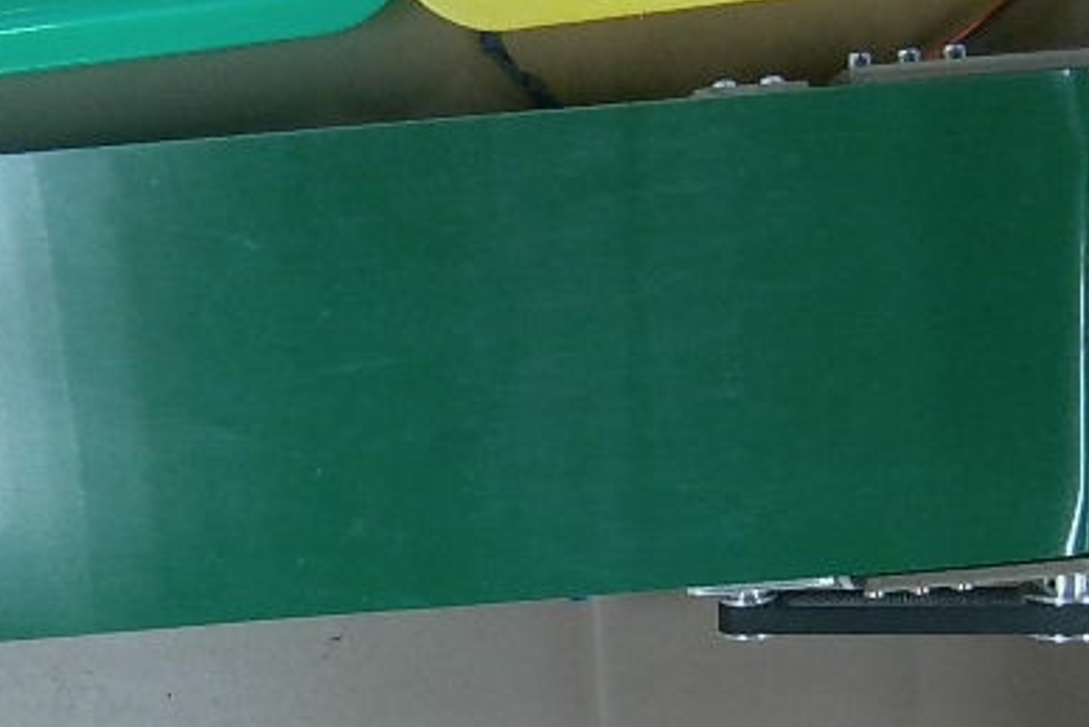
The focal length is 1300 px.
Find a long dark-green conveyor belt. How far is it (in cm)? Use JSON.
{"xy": [747, 346], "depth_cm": 39.6}
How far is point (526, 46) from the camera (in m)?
0.445
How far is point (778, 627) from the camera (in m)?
0.437
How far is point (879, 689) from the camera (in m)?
0.493
